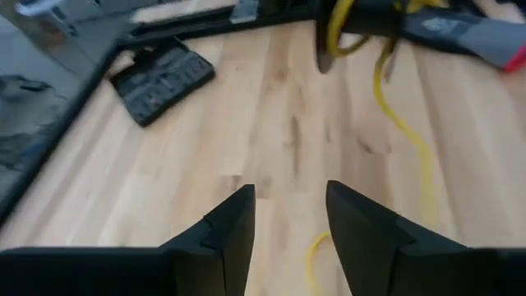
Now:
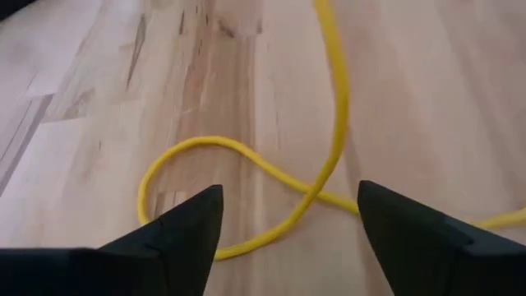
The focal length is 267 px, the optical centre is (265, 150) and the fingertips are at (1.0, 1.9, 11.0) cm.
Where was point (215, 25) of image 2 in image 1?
[355, 140]
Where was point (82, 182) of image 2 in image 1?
[280, 253]
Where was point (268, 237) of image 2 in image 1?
out of view
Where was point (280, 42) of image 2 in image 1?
[407, 164]
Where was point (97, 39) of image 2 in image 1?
[261, 134]
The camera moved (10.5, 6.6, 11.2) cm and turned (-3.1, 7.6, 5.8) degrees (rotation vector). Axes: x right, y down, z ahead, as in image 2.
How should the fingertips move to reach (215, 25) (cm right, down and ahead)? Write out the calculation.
In image 1: (355, 140)
Lens distortion: small
With the camera's turn undone = (355, 140) rotated by (3.1, -7.6, -5.8) degrees = (315, 119)
Disparity in x = 315 - 215 = 100 px
Pixels from centre = 315 - 265 = 50 px
Depth = (focal length × move right - pixels from centre × move ahead) / disparity = (267 × 10.5 - 50 × 11.2) / 100 = (2803.5 - 560) / 100 = 2243.5 / 100 = 22.4 cm
Right of the camera = (x - centre x) × depth / focal length = (215 - 265) × 22.4 / 267 = -4.2 cm
Down from the camera = (y - centre y) × depth / focal length = (25 - 150) × 22.4 / 267 = -10.5 cm
Offset = (right, down, depth) - fingertips = (-4.2, -10.5, 22.4) - (1.0, 1.9, 11.0) = (-5.2, -12.4, 11.4) cm
If I closed now, would that point be between the fingertips? no
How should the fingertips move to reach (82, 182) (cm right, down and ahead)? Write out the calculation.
In image 1: (280, 253)
Lens distortion: small
With the camera's turn undone = (280, 253) rotated by (3.1, -7.6, -5.8) degrees = (254, 236)
Disparity in x = 254 - 82 = 172 px
Pixels from centre = 254 - 265 = -11 px
Depth = (focal length × move right - pixels from centre × move ahead) / disparity = (267 × 10.5 - (-11) × 11.2) / 172 = (2803.5 - (-123.2)) / 172 = 2926.7 / 172 = 17.0 cm
Right of the camera ≈ -11.8 cm
Down from the camera ≈ 2.0 cm
Offset = (right, down, depth) - fingertips = (-11.8, 2.0, 17.0) - (1.0, 1.9, 11.0) = (-12.8, 0.1, 6.0) cm
If I closed now, would that point be between the fingertips? no
